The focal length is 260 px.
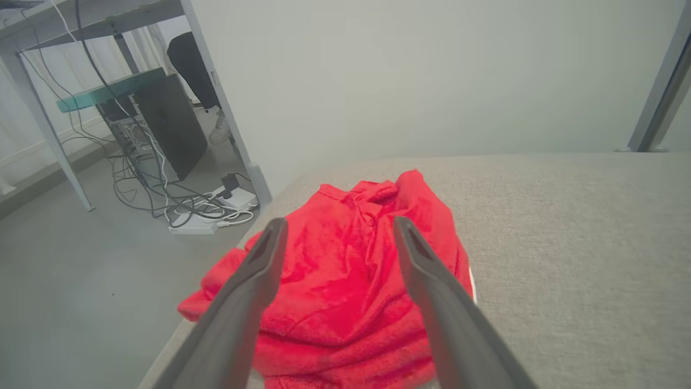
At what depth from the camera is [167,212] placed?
3.816 feet

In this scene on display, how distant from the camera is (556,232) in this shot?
232 mm

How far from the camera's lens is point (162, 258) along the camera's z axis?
0.94 meters

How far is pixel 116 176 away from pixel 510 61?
84.92 inches

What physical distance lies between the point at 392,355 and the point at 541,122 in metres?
0.65

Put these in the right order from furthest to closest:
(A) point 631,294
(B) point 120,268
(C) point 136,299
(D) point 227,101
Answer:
(B) point 120,268, (C) point 136,299, (D) point 227,101, (A) point 631,294

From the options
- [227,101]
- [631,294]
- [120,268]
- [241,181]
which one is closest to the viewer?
[631,294]

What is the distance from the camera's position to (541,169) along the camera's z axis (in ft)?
1.06

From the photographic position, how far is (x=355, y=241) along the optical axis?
9.19 inches

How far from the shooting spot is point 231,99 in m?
0.70

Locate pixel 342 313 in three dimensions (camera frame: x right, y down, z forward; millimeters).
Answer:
(-1, 69, 171)

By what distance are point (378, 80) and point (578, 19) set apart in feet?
1.26

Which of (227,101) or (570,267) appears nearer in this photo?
(570,267)

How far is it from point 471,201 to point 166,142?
5.090ft

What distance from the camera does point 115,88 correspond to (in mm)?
1073

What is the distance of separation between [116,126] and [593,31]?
1.72 m

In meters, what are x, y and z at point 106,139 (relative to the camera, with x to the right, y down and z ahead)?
(-1.970, -0.556, 2.130)

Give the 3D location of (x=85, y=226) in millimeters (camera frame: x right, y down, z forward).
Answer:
(-1248, 96, 1230)

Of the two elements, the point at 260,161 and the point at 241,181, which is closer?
the point at 260,161

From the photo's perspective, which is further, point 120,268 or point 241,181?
point 241,181

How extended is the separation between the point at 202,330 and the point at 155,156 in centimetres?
160.6

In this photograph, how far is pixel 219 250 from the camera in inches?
36.29

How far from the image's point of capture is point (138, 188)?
1455 millimetres
